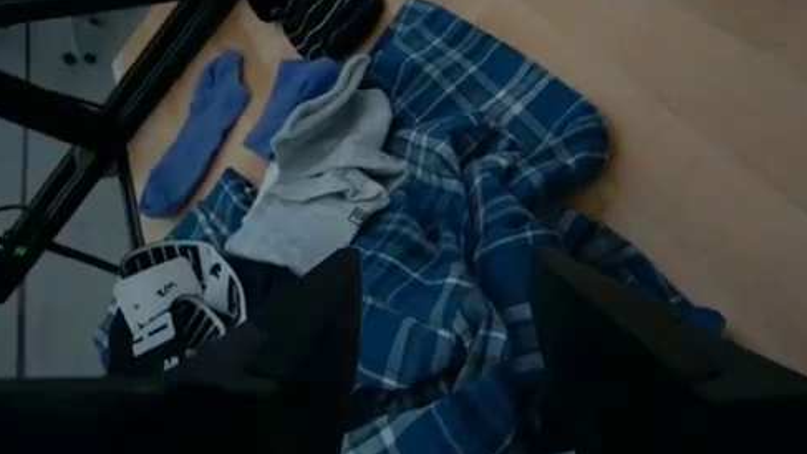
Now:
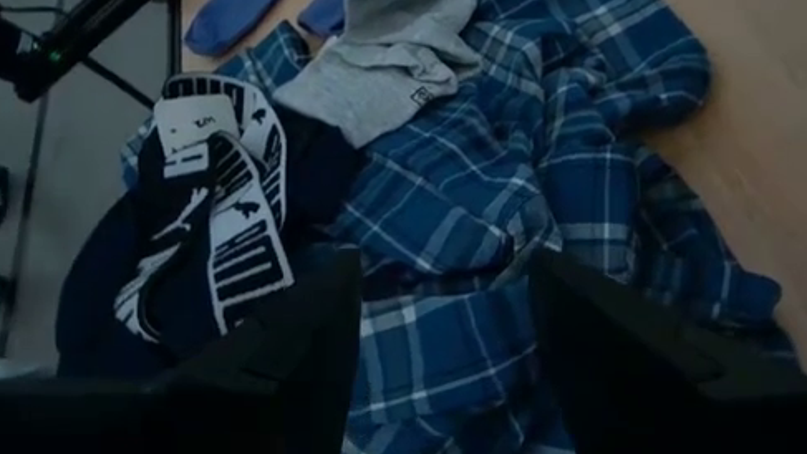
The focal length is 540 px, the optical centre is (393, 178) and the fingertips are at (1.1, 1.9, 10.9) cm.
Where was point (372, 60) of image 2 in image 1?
[307, 193]
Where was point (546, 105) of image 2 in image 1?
[468, 197]
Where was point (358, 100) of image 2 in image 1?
[302, 234]
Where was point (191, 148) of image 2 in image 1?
[156, 319]
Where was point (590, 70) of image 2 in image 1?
[502, 153]
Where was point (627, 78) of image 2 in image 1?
[536, 152]
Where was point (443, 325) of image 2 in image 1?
[419, 440]
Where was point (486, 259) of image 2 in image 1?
[444, 362]
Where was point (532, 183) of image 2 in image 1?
[465, 278]
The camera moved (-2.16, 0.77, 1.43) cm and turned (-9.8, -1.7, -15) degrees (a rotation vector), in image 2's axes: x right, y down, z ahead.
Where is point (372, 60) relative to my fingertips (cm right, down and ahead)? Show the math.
In image 1: (307, 193)
Lens distortion: small
Corrected for the turn = (307, 193) rotated by (9.8, 1.7, 15) degrees = (333, 80)
Parallax in x = 333 - 372 = -39 px
Pixels from centre = 333 - 393 = -60 px
Depth = (focal length * move right - pixels from centre * move ahead) / parallax = (540 * (-2.16) - (-60) * 1.43) / (-39) = (-1166.4 - (-85.8)) / (-39) = -1080.6 / (-39) = 27.7 cm
Right of the camera = (x - centre x) * depth / focal length = (372 - 393) * 27.7 / 540 = -1.1 cm
Down from the camera = (y - centre y) * depth / focal length = (60 - 178) * 27.7 / 540 = -6.1 cm
Offset = (right, down, depth) - fingertips = (-1.1, -6.1, 27.7) - (1.1, 1.9, 10.9) = (-2.2, -8.0, 16.8) cm
Would closing now pinch that exact spot? no
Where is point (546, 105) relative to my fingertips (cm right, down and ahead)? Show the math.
In image 1: (468, 197)
Lens distortion: small
Corrected for the turn = (468, 197) rotated by (9.8, 1.7, 15) degrees = (489, 126)
Parallax in x = 489 - 546 = -57 px
Pixels from centre = 489 - 393 = 96 px
Depth = (focal length * move right - pixels from centre * move ahead) / parallax = (540 * (-2.16) - 96 * 1.43) / (-57) = (-1166.4 - 137.28) / (-57) = -1303.68 / (-57) = 22.9 cm
Right of the camera = (x - centre x) * depth / focal length = (546 - 393) * 22.9 / 540 = 6.5 cm
Down from the camera = (y - centre y) * depth / focal length = (105 - 178) * 22.9 / 540 = -3.1 cm
Offset = (right, down, depth) - fingertips = (6.5, -3.1, 22.9) - (1.1, 1.9, 10.9) = (5.4, -5.0, 12.0) cm
Would closing now pinch that exact spot? no
